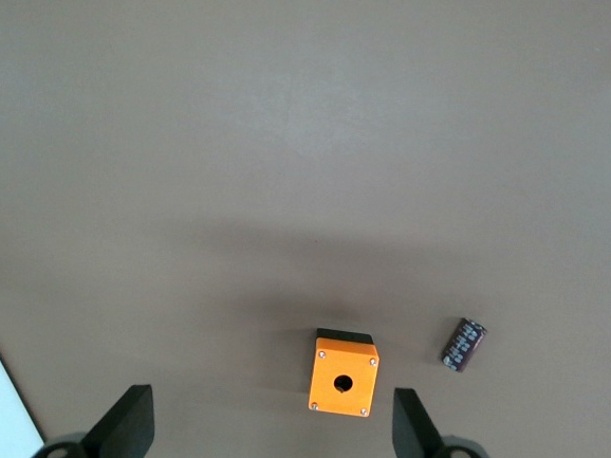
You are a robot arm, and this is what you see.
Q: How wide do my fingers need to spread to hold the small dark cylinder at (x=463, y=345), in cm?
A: about 3.0 cm
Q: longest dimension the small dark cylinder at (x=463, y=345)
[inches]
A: about 2.6 in
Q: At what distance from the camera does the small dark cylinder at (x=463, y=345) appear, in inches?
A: about 19.6 in
